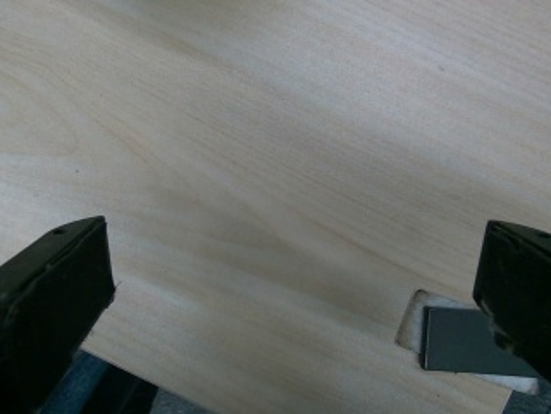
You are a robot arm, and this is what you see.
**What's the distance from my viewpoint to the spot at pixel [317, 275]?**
0.128 metres from the camera.

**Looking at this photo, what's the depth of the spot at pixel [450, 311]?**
That's 0.130 metres.

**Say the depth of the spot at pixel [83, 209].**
The depth is 0.126 metres.

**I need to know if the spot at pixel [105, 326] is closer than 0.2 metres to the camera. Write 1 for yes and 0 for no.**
1

